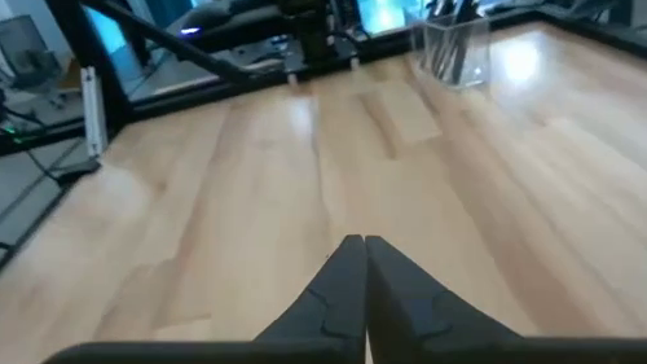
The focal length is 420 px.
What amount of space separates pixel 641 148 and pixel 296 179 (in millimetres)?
313

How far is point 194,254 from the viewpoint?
0.372 m

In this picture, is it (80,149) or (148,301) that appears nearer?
(148,301)

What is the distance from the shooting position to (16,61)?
4092 mm

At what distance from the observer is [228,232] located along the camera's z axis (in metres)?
0.388

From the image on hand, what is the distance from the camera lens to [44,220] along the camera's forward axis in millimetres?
497

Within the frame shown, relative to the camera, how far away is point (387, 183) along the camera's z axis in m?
0.396

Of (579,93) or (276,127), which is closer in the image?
(579,93)

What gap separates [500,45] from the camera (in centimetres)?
62.6

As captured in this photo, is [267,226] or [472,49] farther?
[472,49]

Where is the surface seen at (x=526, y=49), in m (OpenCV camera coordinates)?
(0.289, -0.188, 0.593)

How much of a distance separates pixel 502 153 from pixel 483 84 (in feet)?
0.551

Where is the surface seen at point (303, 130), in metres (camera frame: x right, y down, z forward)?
(-0.026, -0.066, 0.539)

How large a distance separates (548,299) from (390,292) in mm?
220

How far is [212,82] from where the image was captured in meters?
0.761

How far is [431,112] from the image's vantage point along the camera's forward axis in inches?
19.66

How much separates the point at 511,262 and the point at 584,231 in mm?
59
